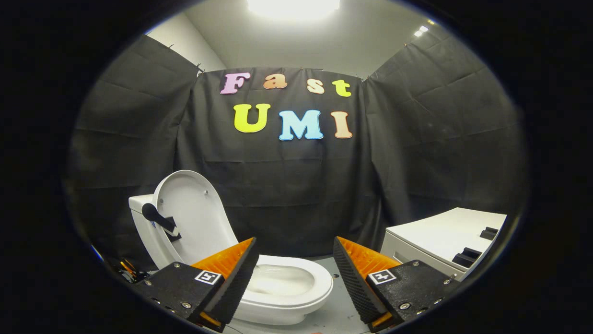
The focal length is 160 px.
depth reading for the surface at (433, 175): 65.2 centimetres
depth reading for the surface at (264, 191): 112.8 centimetres
depth reading for the surface at (213, 129): 116.7 centimetres
depth reading for the surface at (267, 169): 116.9 centimetres
